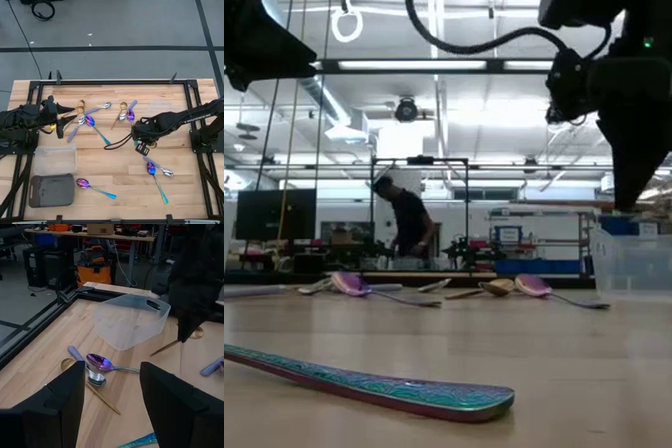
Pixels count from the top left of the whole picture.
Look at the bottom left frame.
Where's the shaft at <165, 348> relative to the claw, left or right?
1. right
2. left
1.
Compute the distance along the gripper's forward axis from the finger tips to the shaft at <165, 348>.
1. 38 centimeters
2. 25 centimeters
1.
